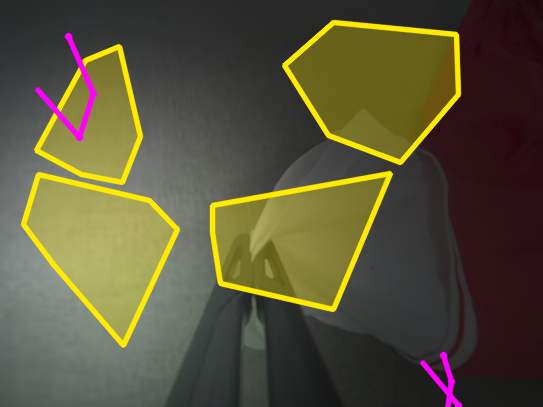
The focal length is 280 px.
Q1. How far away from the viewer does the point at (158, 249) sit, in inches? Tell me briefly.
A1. Roughly 7 inches from the viewpoint.

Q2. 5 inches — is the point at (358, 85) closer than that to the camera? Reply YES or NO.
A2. NO

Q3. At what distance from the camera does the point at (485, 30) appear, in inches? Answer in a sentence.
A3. The depth is 10 inches.

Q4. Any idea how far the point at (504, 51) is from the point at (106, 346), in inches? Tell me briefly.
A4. Around 15 inches, point to point.

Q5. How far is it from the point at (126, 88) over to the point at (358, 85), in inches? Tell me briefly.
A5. Estimated: 7 inches.

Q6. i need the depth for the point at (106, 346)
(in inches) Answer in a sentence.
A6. Its depth is about 6 inches.

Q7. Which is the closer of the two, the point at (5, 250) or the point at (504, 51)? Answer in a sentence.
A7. The point at (5, 250) is closer to the camera.

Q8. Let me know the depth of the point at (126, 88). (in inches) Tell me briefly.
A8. Roughly 8 inches from the viewpoint.

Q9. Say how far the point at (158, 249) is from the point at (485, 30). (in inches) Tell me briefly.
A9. Approximately 13 inches.

